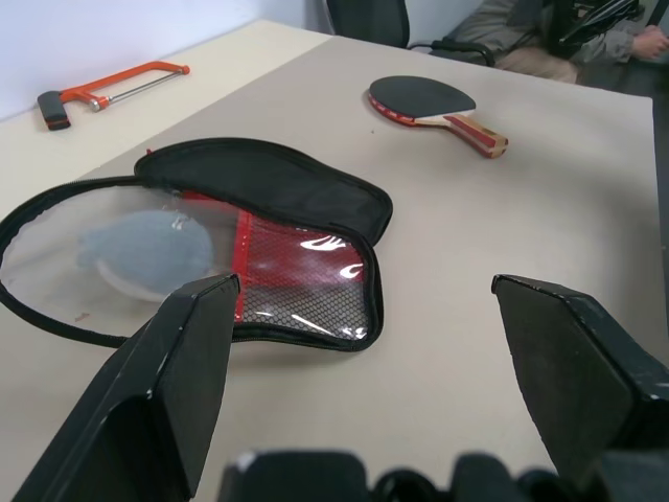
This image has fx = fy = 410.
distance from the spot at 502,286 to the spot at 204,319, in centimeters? 7.0 cm.
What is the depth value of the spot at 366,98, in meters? 0.577 m.
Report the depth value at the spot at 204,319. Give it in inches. 3.0 in.
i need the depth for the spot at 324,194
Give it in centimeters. 40.2 cm.
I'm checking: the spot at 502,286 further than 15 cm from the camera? No.
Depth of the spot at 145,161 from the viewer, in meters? 0.411 m.
